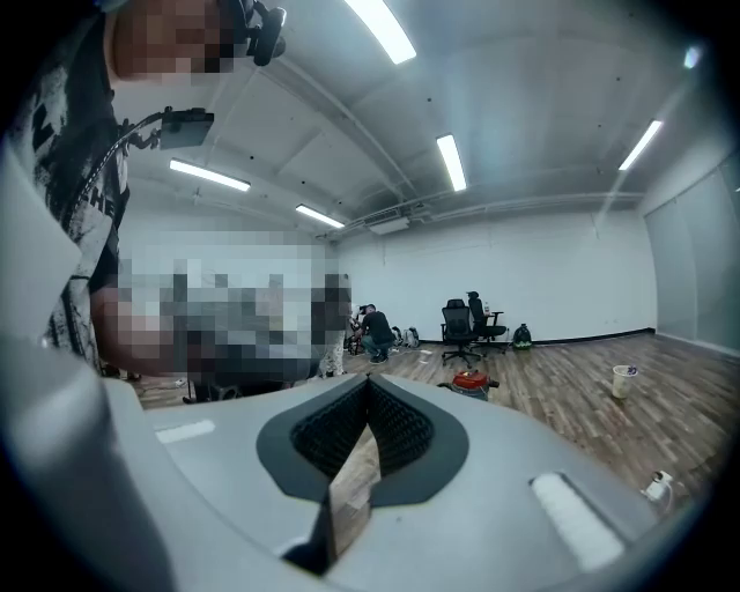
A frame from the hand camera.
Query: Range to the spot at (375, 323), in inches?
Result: 121.1 in.
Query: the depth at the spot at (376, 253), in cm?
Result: 488.8 cm.
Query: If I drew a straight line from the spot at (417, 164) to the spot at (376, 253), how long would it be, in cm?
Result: 256.2 cm.
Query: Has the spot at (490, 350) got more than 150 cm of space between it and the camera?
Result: Yes.
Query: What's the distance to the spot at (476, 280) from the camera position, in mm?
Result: 3380 mm.
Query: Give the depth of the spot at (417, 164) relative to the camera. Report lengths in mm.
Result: 2837 mm.
